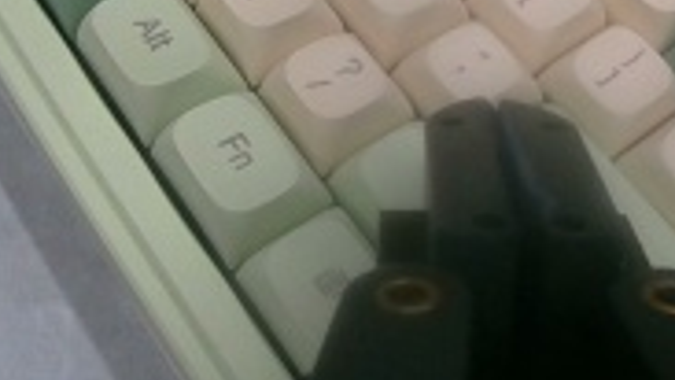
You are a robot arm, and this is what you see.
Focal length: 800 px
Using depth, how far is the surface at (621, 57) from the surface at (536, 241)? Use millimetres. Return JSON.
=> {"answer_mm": 57}
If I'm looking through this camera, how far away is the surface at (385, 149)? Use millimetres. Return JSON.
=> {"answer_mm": 115}
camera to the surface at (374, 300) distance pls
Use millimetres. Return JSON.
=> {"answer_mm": 72}
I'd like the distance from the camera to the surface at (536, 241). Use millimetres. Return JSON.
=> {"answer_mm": 78}
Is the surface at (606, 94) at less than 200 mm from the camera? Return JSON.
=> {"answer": true}
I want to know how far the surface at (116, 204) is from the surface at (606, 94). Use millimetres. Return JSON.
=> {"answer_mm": 75}
